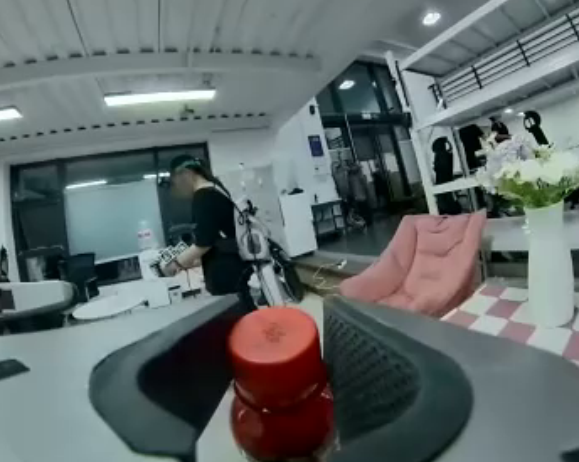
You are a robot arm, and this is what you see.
What distance separates the spot at pixel column 54, row 251 from the camera? Use metres.
3.27
Figure out whether the spot at pixel column 295, row 96 or the spot at pixel column 273, row 32 is nearer the camera.
spot at pixel column 273, row 32
How far off is the spot at pixel column 325, row 36 from whoever took this picture? Use metres.
2.29
Please report the distance between the lens and the spot at pixel column 364, row 200. Use metres.
5.23
Estimate the camera's range to the spot at pixel column 419, row 26. Use metres.
4.89
From where this photo was taken, how far away is the spot at pixel column 451, row 163? Use metres.
2.28
